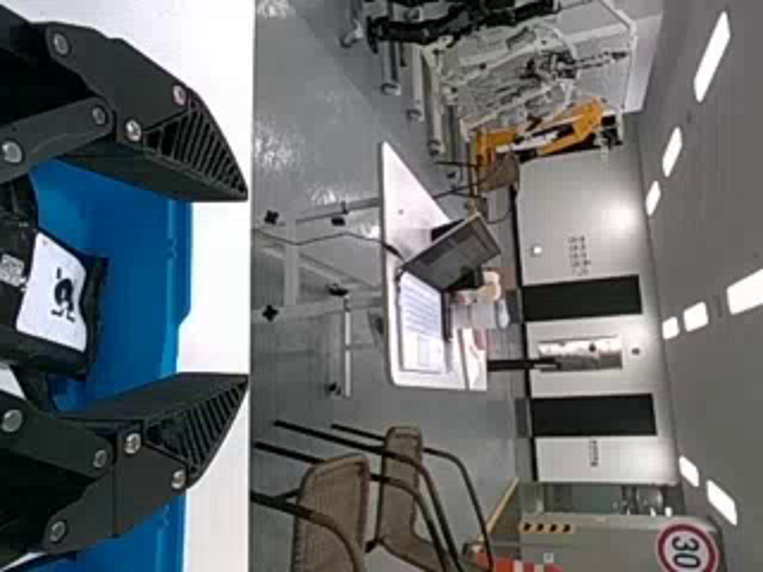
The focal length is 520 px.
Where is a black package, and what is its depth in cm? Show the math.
Pixel: (44, 280)
Opposite edges: (29, 368), (52, 239)
Apparent span = sqrt((52 - 29)^2 + (368 - 239)^2) = 131 px
Actual span: about 7.5 cm
Distance from the camera = focal length * actual span / apparent span = 520 * 7.5 / 131 = 29.8 cm
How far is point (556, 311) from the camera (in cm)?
774.3
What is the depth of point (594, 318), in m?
7.587
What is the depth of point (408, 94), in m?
4.044
